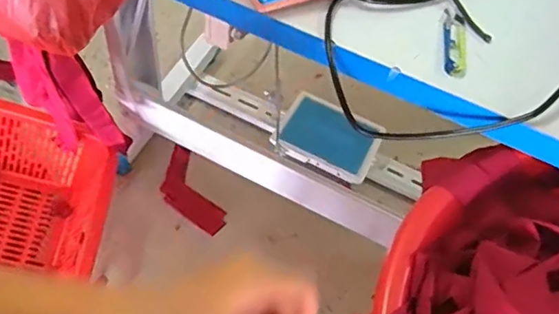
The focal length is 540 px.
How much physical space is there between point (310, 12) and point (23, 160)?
834mm

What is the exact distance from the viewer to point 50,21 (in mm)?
542

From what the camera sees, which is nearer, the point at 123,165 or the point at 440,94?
the point at 440,94

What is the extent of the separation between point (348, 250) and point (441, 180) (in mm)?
617

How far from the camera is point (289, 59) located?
1.418 meters

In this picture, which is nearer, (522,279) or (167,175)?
(522,279)

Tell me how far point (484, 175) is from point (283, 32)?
0.875ft

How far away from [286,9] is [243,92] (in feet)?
2.689

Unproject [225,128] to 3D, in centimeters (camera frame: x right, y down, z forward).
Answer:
(-14.1, -7.4, 139.3)

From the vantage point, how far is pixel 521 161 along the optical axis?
0.603 meters

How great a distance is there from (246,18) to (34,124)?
0.697 metres

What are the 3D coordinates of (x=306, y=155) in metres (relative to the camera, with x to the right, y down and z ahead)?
(0.062, -0.003, 1.257)

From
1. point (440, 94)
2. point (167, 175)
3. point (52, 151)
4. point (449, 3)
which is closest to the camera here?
point (440, 94)

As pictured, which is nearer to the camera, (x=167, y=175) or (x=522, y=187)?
(x=522, y=187)

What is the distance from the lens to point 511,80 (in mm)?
541

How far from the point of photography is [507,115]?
0.522 meters

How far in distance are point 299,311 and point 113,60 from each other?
77.6 centimetres

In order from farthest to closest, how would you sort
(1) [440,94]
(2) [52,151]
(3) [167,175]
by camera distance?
(3) [167,175] → (2) [52,151] → (1) [440,94]

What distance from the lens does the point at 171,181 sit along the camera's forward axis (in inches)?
51.17

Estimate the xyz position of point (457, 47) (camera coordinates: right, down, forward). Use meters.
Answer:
(0.183, -0.114, 0.567)

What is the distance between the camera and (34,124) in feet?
3.571

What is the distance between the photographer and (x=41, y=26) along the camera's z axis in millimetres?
542

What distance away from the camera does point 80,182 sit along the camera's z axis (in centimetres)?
119.1
